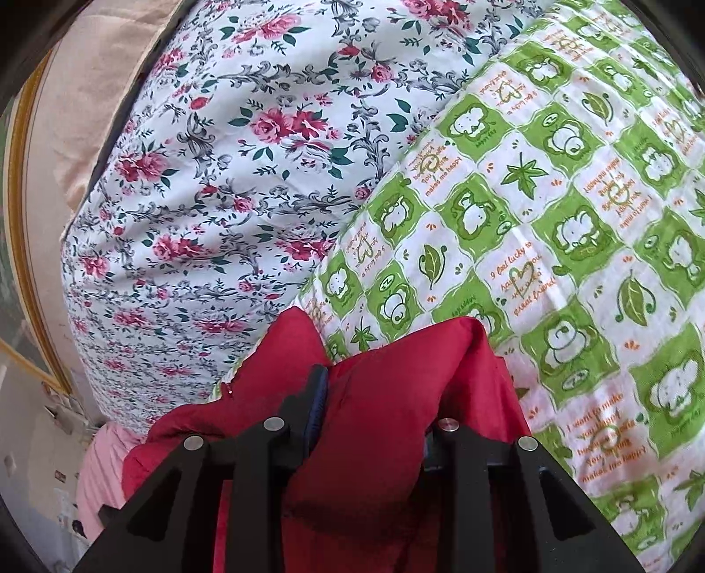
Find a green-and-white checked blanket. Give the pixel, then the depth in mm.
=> 551,212, 113 millimeters
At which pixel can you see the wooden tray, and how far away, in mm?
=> I can't see the wooden tray here.
